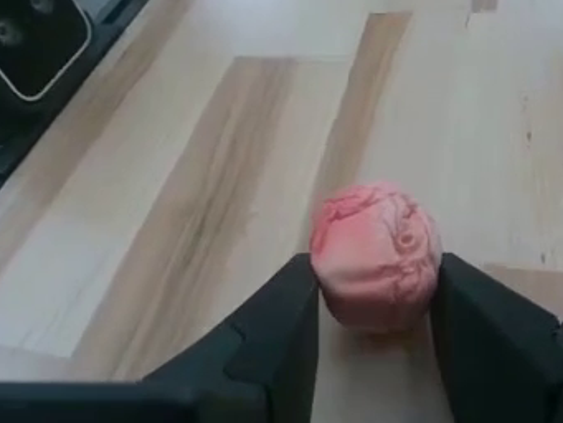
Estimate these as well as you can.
estimated 3D distance, the spot at pixel x=461, y=68 to the spot at pixel x=482, y=278 = 8.9 cm
nearer of the spot at pixel x=426, y=273 and the spot at pixel x=222, y=349 = The spot at pixel x=222, y=349
more remote of the spot at pixel x=345, y=4 and the spot at pixel x=494, y=159 = The spot at pixel x=345, y=4
distance from camera to the spot at pixel x=482, y=278 = 9.0 cm
the spot at pixel x=230, y=243 vs the spot at pixel x=461, y=68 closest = The spot at pixel x=230, y=243
